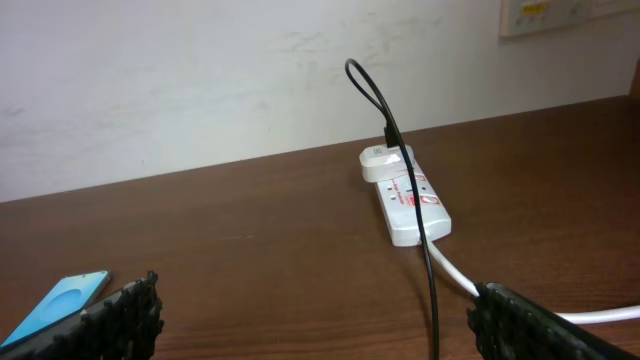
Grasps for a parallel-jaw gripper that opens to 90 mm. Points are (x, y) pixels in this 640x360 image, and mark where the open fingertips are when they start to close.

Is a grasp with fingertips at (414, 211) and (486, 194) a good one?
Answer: No

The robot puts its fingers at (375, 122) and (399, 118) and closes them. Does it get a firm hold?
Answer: Yes

